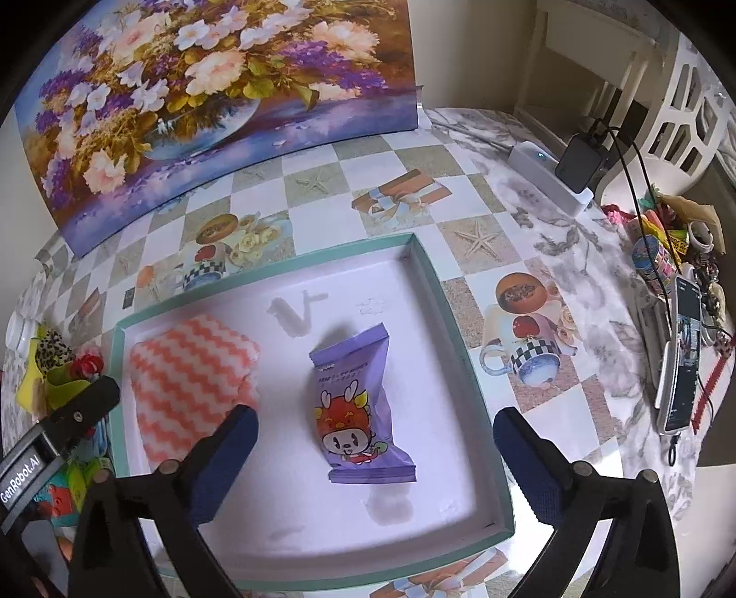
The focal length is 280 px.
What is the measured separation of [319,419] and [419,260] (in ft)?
0.45

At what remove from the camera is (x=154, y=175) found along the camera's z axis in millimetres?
253

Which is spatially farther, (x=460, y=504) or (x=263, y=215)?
(x=263, y=215)

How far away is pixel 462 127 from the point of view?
32.6cm

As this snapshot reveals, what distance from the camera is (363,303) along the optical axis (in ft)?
0.72

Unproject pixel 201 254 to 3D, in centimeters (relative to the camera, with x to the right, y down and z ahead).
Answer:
(-17.6, -7.2, 24.7)

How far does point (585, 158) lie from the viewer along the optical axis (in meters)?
0.20

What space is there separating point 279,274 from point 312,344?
61 millimetres

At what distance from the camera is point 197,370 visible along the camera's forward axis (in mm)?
171

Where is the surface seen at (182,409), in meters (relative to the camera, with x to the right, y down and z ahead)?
(-0.134, 0.060, 0.159)

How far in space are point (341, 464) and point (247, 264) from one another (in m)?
0.19

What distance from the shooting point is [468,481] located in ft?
0.54

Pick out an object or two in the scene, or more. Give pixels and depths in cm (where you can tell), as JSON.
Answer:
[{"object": "flower painting", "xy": [221, 92]}, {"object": "checked tablecloth", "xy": [469, 239], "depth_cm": 24.4}]

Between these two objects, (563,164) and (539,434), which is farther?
(563,164)

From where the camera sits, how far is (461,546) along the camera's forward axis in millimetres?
140

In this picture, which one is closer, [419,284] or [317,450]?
[317,450]

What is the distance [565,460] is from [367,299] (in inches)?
7.02

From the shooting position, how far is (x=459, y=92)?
34.0 cm
